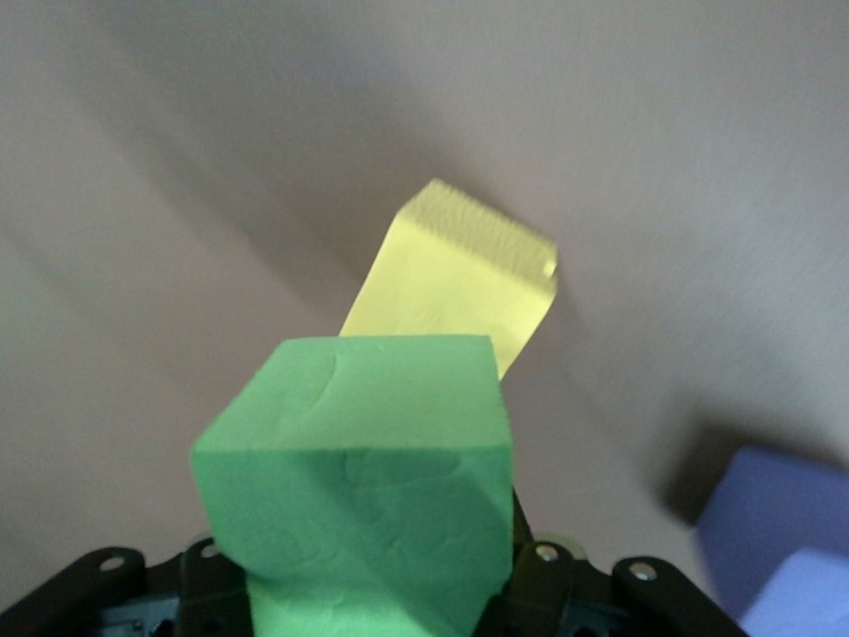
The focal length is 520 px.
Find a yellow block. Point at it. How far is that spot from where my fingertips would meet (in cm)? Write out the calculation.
Where the fingertips would meet: pixel (396, 518), depth ≈ 16.4 cm
Yellow block: pixel (458, 268), depth ≈ 16.7 cm
Forward = object depth - fingertip depth = 16.7 - 16.4 = 0.3 cm
Right of the fingertips ≈ 2.0 cm
Down from the fingertips ≈ -8.0 cm
Distance = √(forward² + right² + down²) = √(0.3² + 2.0² + (-8.0)²) = 8.3 cm
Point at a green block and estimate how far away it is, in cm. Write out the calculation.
Location: (354, 471)
Edges: (198, 486), (511, 486)
Size in the image = 511 - 198 = 313 px
Physical size ≈ 5.9 cm
Depth = focal length · physical size / size in the image = 520 · 5.9 / 313 = 9.8 cm
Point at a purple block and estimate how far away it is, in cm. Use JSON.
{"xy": [776, 504], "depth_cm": 20.6}
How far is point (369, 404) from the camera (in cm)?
10.7
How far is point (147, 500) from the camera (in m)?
0.347
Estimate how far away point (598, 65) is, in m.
0.186
